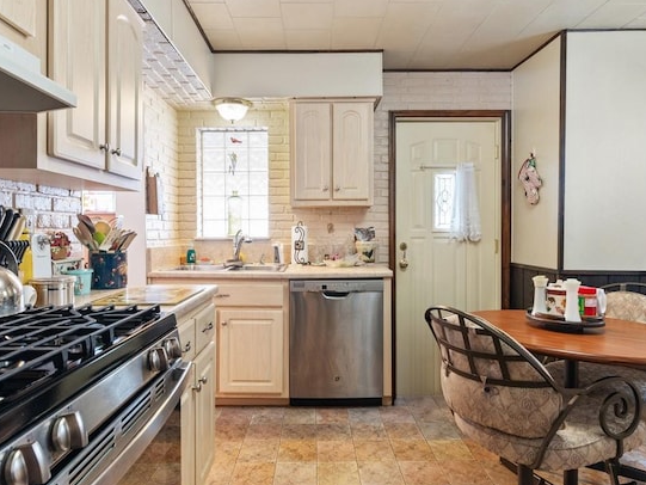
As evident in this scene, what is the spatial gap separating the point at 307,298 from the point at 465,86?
216 centimetres

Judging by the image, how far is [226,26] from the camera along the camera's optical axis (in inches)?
104

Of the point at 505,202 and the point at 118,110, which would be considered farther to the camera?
the point at 505,202

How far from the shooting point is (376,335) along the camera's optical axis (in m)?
2.76

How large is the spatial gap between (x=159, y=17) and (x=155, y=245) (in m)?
1.44

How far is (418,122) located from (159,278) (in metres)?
2.31

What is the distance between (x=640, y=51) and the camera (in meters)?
2.66

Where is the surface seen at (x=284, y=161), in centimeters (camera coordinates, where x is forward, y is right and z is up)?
(334, -31, 66)

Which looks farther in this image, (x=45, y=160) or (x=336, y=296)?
(x=336, y=296)

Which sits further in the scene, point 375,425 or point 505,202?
point 505,202

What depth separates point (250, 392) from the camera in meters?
2.75

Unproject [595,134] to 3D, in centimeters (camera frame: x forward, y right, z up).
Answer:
(266, 176, 70)

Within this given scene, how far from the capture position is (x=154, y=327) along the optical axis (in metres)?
1.17

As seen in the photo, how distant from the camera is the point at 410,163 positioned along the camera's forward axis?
131 inches

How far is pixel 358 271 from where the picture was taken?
110 inches

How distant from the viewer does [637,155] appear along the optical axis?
104 inches

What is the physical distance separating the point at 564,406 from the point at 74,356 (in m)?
1.42

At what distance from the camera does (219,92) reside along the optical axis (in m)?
3.00

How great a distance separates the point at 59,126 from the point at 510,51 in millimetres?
3026

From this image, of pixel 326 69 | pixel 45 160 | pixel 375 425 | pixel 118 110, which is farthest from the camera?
pixel 326 69

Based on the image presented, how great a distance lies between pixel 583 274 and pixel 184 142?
3.08m

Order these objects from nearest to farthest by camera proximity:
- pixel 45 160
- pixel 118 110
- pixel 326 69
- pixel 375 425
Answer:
pixel 45 160 < pixel 118 110 < pixel 375 425 < pixel 326 69

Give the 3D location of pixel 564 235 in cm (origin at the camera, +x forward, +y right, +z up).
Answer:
(269, 158, 4)
